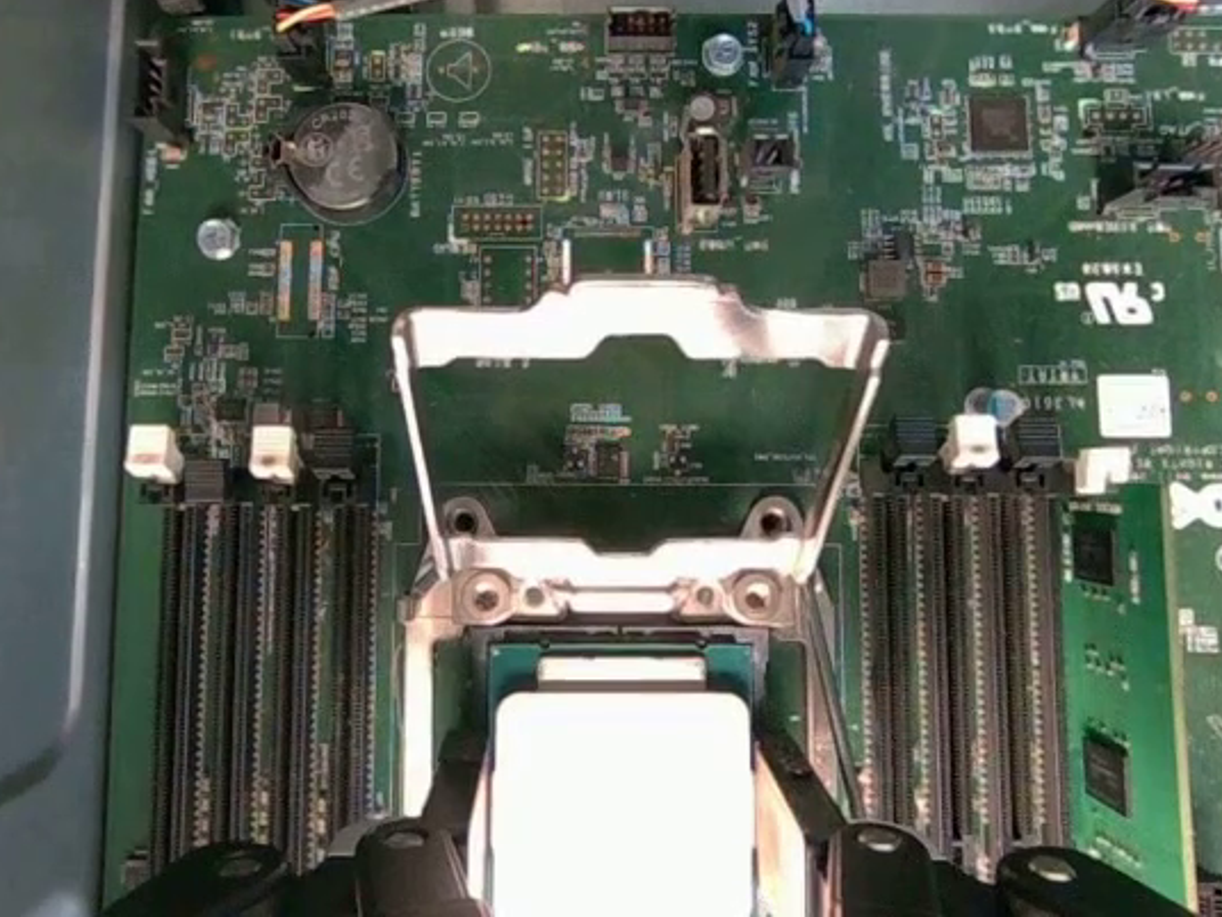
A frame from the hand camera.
estimated width of the chip at (995, 112): 1 cm
range to the chip at (995, 112): 17 cm
